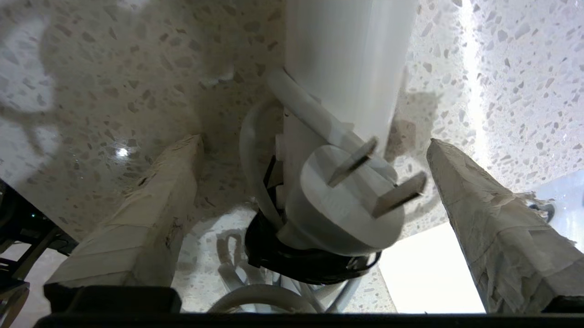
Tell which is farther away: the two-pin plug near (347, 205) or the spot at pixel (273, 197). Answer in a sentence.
Of the pair the two-pin plug near (347, 205) and the spot at pixel (273, 197), the one farther out is the spot at pixel (273, 197).
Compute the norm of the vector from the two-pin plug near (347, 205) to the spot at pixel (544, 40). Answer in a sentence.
The vector from the two-pin plug near (347, 205) to the spot at pixel (544, 40) has a length of 13.2 centimeters.
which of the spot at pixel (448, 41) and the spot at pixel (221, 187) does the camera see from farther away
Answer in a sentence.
Checking the spot at pixel (448, 41) against the spot at pixel (221, 187), the farther from the camera turns out to be the spot at pixel (221, 187).
